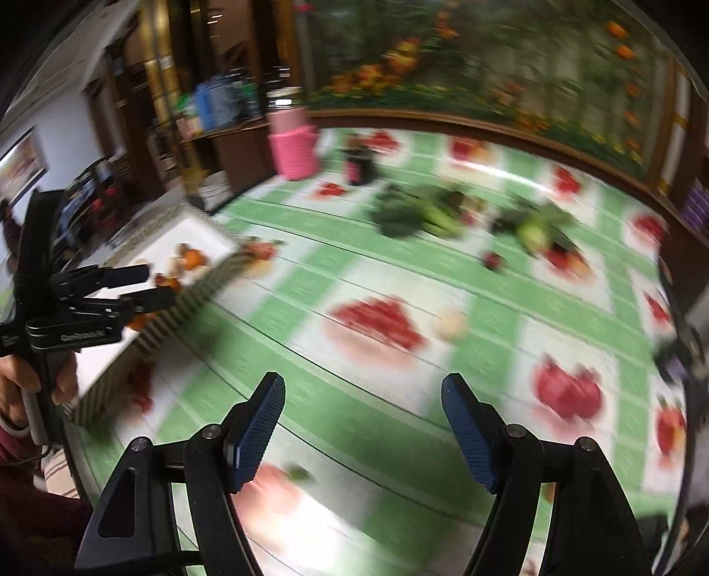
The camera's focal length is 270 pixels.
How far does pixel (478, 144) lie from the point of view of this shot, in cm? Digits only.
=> 40.9
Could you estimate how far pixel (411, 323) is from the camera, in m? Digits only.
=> 0.252
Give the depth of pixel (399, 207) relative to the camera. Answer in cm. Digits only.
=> 33.8
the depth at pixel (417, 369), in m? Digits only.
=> 0.222
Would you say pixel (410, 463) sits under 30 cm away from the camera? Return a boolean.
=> true
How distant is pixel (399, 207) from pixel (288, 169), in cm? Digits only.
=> 26.6
